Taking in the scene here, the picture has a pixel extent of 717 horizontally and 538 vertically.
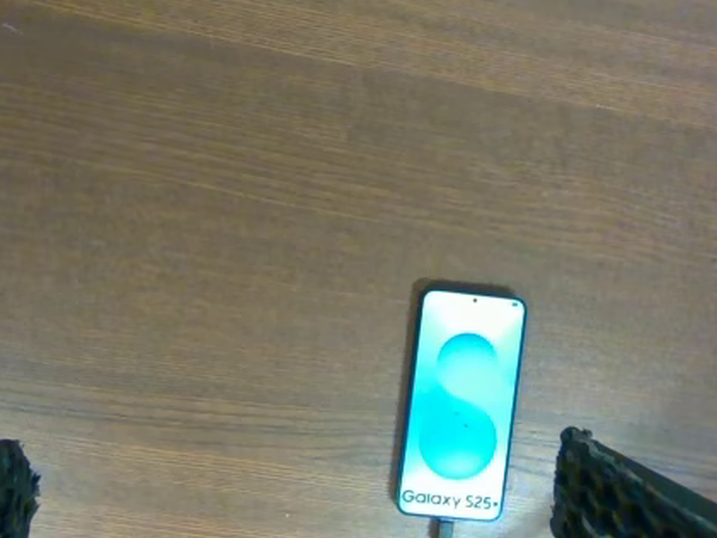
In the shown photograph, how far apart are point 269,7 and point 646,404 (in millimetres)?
392

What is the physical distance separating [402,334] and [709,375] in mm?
234

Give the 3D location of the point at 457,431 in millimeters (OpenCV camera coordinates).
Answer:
(67, 113, 391)

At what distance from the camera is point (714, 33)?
43.7 centimetres

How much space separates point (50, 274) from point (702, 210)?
468 mm

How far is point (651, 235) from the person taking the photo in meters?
0.428

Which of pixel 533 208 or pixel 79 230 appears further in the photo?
pixel 533 208

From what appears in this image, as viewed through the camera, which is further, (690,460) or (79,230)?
(690,460)

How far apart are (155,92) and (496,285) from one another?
27.1 centimetres

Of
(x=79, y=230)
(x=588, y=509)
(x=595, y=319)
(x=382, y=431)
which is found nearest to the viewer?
(x=588, y=509)

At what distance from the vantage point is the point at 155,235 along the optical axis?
14.23 inches

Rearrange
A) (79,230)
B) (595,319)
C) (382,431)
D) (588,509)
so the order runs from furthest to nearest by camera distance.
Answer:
(595,319) > (382,431) > (79,230) > (588,509)

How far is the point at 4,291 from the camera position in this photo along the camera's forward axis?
343 millimetres

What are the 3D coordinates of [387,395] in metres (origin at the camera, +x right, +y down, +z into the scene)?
(0.019, 0.089, 0.391)

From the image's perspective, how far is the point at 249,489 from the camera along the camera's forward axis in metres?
0.373

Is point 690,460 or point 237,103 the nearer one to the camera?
point 237,103

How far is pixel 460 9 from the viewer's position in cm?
40.1

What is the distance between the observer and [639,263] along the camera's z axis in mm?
426

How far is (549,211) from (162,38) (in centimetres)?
29.6

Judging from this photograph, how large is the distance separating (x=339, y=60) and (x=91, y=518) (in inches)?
14.05

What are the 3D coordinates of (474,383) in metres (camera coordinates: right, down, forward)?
(0.079, 0.080, 0.392)

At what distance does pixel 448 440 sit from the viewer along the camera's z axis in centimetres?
39.0

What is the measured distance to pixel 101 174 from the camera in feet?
1.163
